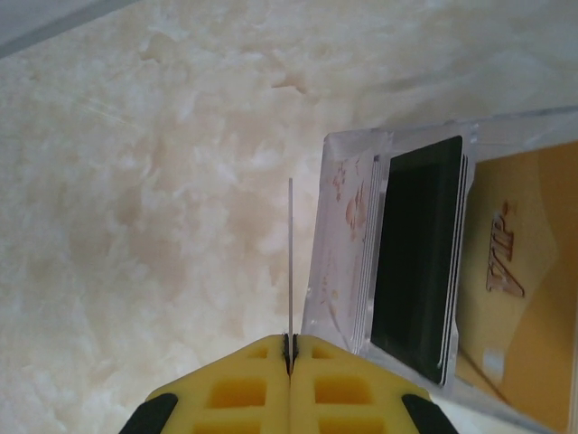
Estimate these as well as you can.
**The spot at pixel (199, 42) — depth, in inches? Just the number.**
11.4

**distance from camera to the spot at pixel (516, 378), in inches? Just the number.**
4.5

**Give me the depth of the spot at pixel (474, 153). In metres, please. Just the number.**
0.128

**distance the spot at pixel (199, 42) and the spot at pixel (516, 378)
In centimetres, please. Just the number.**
30.2

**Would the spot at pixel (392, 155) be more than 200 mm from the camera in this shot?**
No

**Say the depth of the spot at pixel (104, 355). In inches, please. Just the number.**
12.0

